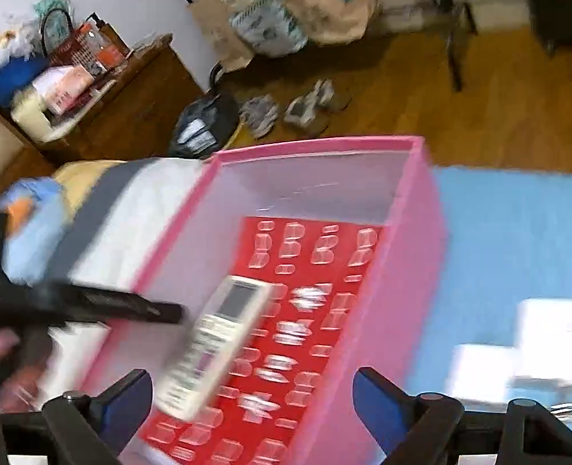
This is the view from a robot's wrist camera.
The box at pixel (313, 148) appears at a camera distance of 33.9 centimetres.
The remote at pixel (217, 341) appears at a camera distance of 36.0 centimetres.
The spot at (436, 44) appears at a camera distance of 141.4 centimetres.
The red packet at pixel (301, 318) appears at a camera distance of 35.1 centimetres.
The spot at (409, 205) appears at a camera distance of 26.6 centimetres.
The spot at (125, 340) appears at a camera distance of 32.9 centimetres.
